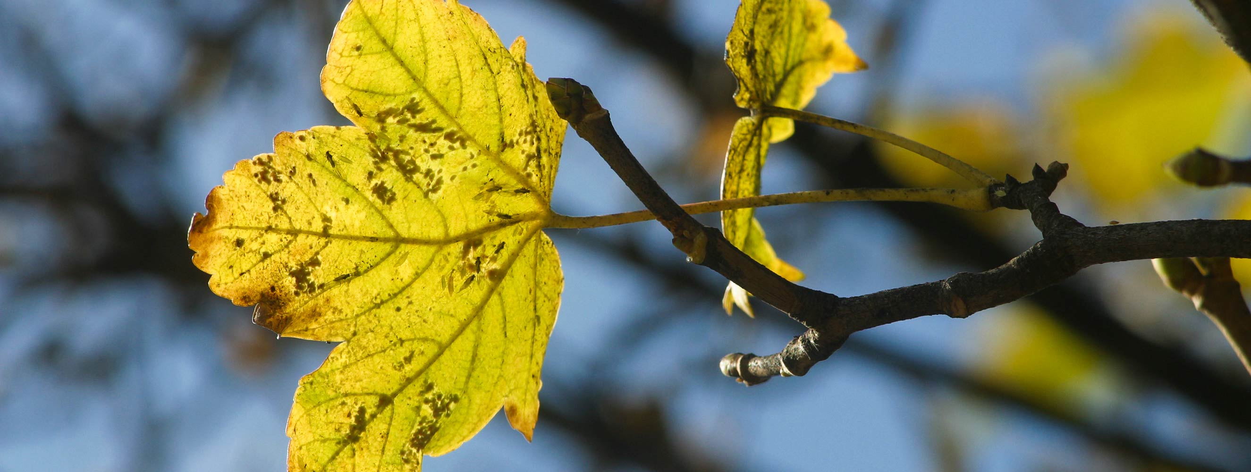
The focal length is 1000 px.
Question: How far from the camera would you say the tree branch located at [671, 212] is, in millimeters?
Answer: 173mm.

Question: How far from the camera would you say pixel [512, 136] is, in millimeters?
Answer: 199mm.

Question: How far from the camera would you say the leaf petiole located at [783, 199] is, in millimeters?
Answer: 192mm.

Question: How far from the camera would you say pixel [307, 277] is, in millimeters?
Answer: 199mm.

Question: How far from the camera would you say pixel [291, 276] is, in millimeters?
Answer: 197mm.

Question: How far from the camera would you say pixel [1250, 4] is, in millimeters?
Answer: 156mm.

